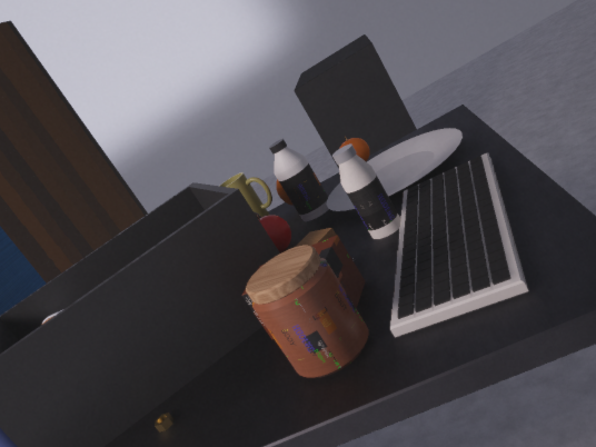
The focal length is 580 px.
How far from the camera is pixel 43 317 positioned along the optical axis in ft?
3.076

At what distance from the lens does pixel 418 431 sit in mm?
1554

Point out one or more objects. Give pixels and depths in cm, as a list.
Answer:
- jar [307, 311]: 55.3 cm
- plate [405, 164]: 103.3 cm
- bottle [366, 194]: 79.1 cm
- keyboard [454, 248]: 63.9 cm

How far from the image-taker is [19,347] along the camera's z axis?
0.663 meters

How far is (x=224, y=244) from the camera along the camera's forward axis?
741 mm

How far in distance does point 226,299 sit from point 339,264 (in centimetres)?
16.6

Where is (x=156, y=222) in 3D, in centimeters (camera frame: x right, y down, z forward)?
(-24.3, -0.1, 99.1)

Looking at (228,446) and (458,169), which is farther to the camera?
(458,169)

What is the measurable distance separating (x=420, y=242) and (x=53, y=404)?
48.1 cm

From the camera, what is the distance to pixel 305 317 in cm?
55.4

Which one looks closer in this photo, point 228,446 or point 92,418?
point 228,446

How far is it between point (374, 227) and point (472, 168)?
15.4 cm

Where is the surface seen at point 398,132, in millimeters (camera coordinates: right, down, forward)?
(458, -412, 2727)

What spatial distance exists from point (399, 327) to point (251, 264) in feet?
0.822

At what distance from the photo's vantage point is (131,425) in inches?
28.30

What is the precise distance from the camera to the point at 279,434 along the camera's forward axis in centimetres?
53.8

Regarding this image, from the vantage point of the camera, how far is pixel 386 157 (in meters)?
1.106
